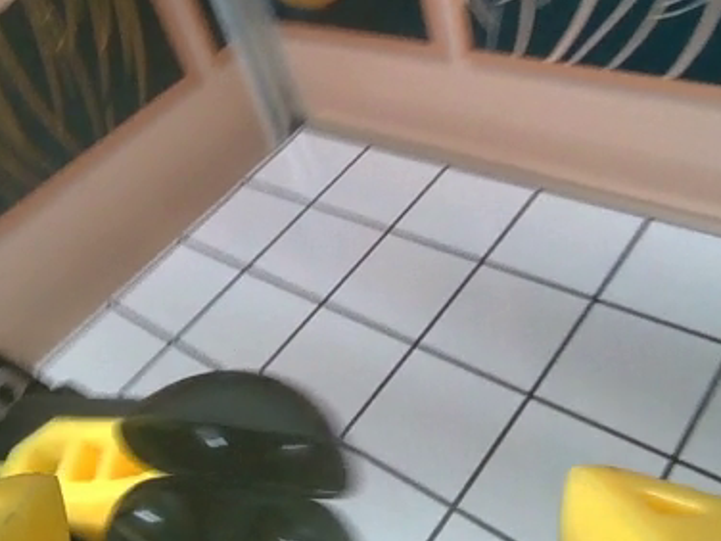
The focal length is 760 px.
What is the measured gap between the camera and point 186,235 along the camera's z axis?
2.579 ft

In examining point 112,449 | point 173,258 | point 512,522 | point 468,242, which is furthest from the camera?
point 173,258

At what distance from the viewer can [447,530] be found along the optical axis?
0.50 meters

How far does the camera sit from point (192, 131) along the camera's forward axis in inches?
32.95

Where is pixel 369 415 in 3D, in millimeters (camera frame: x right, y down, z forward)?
(5, 108, 575)

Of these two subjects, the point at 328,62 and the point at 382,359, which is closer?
the point at 382,359

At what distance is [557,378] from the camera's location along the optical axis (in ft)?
1.83

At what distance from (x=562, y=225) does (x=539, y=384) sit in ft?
0.54

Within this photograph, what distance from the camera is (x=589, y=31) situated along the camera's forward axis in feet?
1.97

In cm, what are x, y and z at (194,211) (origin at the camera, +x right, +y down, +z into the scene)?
(-18.1, -6.4, 81.3)

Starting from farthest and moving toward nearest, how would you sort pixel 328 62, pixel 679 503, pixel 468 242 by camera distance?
pixel 328 62
pixel 468 242
pixel 679 503

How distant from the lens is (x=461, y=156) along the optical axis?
766 millimetres

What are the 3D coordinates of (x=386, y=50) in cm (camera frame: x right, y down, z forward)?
(2.5, -22.1, 75.6)

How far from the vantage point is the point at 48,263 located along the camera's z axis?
744 millimetres

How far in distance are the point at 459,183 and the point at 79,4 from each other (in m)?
0.40

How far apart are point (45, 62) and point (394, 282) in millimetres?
386

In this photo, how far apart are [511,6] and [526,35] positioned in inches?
1.11

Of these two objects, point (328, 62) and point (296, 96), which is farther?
point (296, 96)

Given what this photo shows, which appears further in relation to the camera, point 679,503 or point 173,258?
point 173,258

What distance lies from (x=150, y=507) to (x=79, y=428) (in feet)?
0.13

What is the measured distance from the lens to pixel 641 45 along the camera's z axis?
58.1 cm

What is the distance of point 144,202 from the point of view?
81.3cm

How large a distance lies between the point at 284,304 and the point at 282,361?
6.6 centimetres
